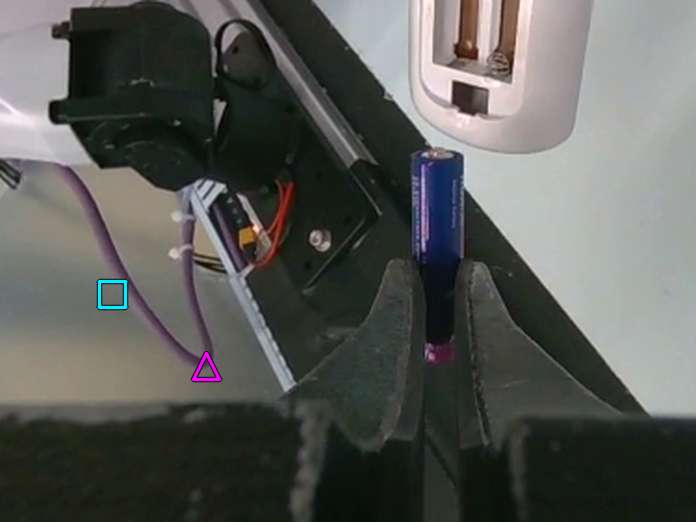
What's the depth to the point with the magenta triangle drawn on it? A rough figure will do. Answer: 0.50 metres.
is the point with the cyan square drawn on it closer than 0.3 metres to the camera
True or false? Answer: False.
